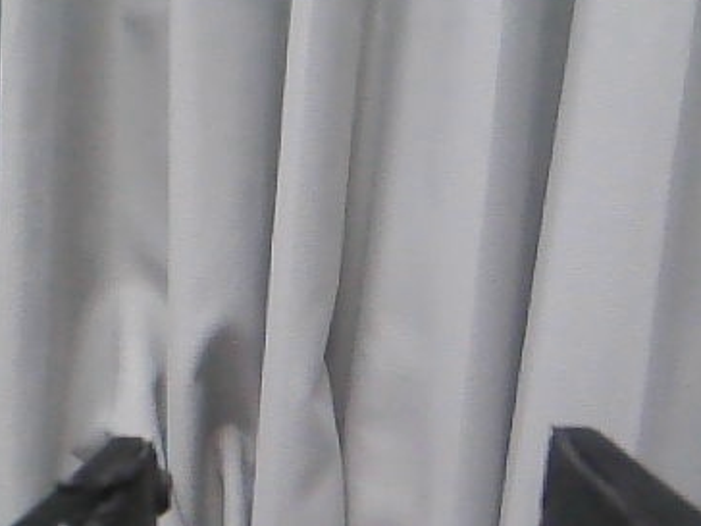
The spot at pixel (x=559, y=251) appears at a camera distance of 62 centimeters.
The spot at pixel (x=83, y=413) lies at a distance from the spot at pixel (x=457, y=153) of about 32 centimeters.
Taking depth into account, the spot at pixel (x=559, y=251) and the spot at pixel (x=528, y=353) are 7 centimeters apart.
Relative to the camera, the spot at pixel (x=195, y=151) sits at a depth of 63 centimeters.
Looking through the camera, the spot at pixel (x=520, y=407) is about 64 centimeters away.
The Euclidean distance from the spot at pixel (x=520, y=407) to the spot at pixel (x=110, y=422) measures 29 centimeters.
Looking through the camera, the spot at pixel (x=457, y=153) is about 62 centimeters away.
